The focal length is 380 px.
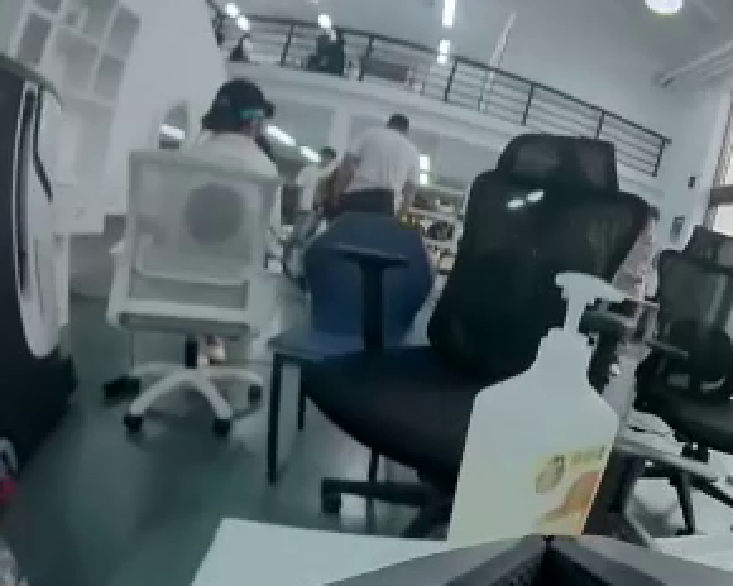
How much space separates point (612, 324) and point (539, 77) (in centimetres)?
634.0

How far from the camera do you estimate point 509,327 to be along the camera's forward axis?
0.966 metres

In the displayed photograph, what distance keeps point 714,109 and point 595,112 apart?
192.0 cm

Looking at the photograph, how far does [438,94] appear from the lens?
5.633 m

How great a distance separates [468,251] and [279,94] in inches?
219.70

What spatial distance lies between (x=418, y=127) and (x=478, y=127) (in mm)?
863

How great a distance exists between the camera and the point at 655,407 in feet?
3.214

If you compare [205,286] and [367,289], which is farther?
[205,286]

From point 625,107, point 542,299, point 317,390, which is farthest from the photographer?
point 625,107

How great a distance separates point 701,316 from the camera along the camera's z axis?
43.45 inches

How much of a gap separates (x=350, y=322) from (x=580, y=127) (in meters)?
5.839

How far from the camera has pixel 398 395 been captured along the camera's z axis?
2.435 ft

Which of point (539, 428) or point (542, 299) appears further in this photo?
point (542, 299)

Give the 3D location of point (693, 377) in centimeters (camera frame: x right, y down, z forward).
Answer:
(130.6, 33.2, 113.2)

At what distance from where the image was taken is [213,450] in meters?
1.267

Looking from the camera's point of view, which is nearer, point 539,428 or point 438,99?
point 539,428

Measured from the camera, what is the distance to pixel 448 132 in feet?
17.578

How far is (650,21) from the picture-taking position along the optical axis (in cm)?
427.1

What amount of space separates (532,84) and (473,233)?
570.4 centimetres

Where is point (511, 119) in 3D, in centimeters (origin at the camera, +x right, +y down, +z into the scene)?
(201.5, -274.5, 544.1)

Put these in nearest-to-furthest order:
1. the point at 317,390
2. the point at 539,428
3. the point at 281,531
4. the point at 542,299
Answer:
the point at 539,428
the point at 281,531
the point at 317,390
the point at 542,299

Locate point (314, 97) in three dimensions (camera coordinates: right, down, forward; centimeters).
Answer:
(-87.0, -274.4, 557.5)

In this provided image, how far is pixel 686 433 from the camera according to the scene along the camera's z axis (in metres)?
0.817
